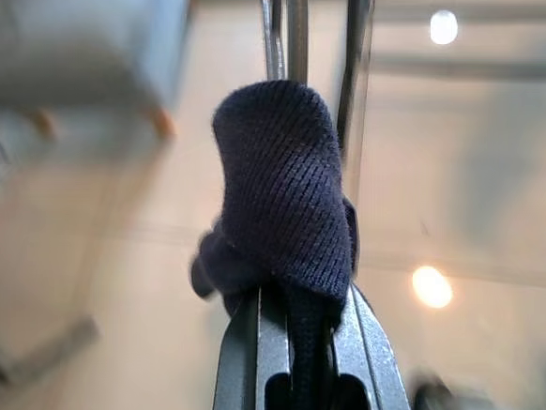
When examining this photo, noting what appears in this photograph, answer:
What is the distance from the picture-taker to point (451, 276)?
0.725 metres

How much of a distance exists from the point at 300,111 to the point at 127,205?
919 mm

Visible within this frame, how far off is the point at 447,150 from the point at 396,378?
32.64 inches

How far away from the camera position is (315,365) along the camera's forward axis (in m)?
0.075

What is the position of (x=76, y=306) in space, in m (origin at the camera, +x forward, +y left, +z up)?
(0.873, 0.455, -0.234)

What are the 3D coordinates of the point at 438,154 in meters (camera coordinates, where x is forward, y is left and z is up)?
(0.805, -0.351, 0.108)

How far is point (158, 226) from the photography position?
2.937 feet

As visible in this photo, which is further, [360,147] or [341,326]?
[360,147]

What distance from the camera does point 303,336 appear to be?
0.076 meters

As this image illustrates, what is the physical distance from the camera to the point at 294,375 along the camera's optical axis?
0.075 metres

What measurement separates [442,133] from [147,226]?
69.6cm

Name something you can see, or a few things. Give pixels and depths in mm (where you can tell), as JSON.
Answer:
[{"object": "silvery hanger", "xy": [287, 26]}, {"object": "navy garment", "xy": [285, 189], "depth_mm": 77}]

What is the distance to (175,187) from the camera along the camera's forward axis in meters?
0.920

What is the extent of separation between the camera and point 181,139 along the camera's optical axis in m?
0.956

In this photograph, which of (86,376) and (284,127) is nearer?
(284,127)

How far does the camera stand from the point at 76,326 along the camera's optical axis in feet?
2.830

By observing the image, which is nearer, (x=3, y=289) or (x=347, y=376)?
(x=347, y=376)

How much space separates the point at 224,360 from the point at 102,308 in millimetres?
900
